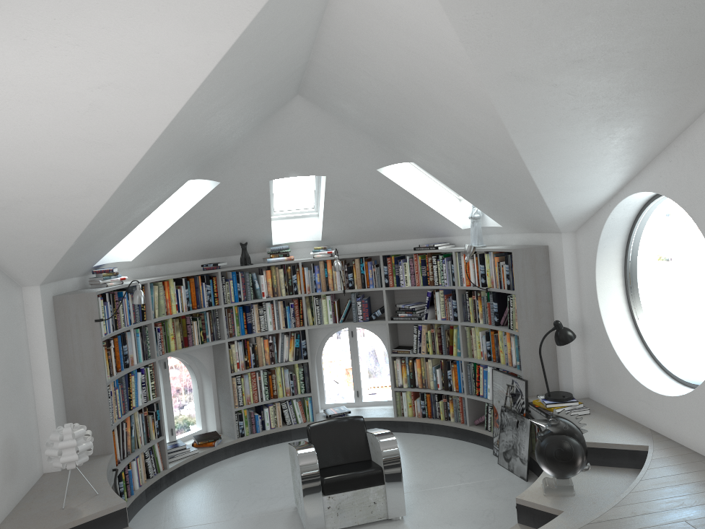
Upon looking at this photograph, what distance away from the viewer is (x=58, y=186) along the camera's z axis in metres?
3.60

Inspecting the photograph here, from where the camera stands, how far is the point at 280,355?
288 inches

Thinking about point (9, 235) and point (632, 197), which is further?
point (632, 197)

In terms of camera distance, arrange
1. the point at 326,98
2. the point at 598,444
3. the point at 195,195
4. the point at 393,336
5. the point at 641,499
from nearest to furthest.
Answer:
the point at 641,499
the point at 598,444
the point at 326,98
the point at 195,195
the point at 393,336

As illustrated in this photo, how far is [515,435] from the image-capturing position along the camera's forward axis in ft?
19.4

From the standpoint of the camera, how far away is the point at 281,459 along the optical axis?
22.4 ft

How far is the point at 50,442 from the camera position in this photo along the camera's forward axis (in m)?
5.05

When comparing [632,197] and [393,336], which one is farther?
[393,336]

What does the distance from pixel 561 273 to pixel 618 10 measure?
10.4ft

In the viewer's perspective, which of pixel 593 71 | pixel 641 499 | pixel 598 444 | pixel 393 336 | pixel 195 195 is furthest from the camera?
pixel 393 336

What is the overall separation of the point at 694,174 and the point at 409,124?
6.22 ft

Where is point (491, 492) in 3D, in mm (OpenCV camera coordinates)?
(1196, 1968, 5583)

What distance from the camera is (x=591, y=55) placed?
316 cm

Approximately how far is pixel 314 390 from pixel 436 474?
214 centimetres

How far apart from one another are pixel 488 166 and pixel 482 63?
1.64 meters

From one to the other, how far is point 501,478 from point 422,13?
4.42 metres

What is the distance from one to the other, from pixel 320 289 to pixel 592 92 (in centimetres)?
440

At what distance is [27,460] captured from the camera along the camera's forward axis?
15.5 feet

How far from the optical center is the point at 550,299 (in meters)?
5.91

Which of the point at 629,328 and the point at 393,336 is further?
the point at 393,336

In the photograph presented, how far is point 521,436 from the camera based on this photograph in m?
5.84

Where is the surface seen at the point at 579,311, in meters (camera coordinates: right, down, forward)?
(2.00, 0.41, 5.67)

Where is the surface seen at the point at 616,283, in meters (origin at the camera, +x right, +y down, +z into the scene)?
(2.22, 0.16, 5.40)
